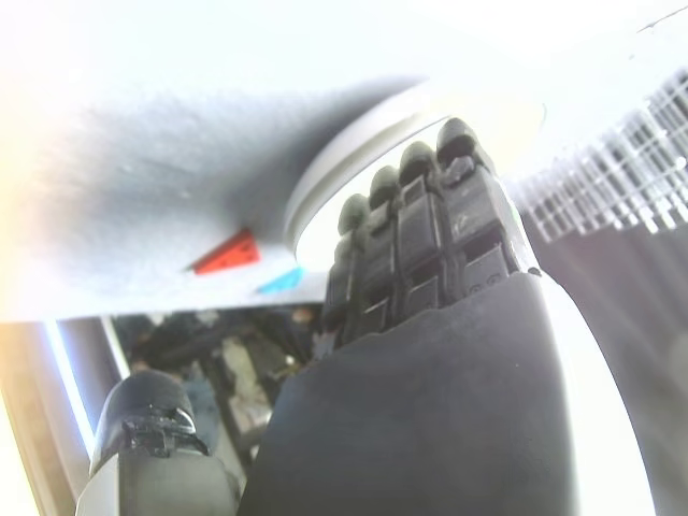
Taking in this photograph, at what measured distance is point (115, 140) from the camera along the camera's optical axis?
0.127m

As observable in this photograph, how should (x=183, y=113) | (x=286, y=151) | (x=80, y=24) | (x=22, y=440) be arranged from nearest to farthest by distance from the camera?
1. (x=80, y=24)
2. (x=183, y=113)
3. (x=286, y=151)
4. (x=22, y=440)

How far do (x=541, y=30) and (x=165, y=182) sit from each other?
0.219 m

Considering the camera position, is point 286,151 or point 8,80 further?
point 286,151

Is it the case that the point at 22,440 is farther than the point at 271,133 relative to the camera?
Yes

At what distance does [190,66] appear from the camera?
0.116m

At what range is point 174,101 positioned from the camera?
0.410 feet

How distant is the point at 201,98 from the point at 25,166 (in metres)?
0.063

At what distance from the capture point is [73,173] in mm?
130

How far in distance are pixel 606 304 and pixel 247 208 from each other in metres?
0.938

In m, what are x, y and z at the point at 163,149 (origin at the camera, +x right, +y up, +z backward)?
(-0.083, 0.051, -0.143)

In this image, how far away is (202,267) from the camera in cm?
25.3

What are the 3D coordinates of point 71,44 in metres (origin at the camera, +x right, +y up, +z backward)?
(-0.079, 0.061, -0.091)

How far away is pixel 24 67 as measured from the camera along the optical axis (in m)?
0.090

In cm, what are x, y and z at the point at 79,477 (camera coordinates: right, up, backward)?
(-30.2, -21.3, -36.1)

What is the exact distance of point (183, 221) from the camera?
0.199m

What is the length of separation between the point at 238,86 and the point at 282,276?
0.879 feet

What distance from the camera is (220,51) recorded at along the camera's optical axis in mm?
117

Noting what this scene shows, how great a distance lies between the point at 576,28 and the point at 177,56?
0.770ft

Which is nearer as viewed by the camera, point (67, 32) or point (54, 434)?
point (67, 32)

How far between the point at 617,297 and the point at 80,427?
1044mm

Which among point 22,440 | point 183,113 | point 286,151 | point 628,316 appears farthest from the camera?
point 628,316

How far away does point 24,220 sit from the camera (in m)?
0.137
